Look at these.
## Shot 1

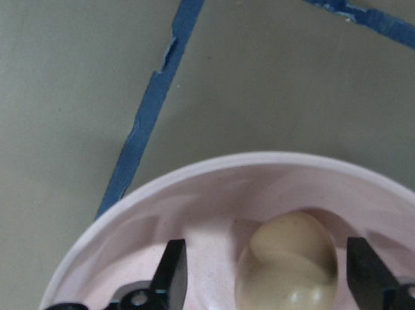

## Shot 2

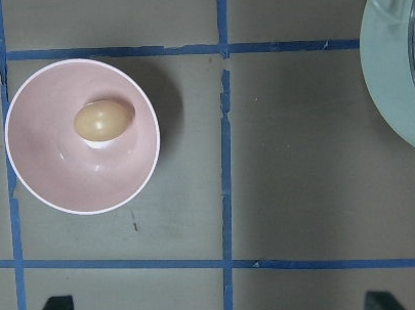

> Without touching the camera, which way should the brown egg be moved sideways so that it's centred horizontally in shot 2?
Right.
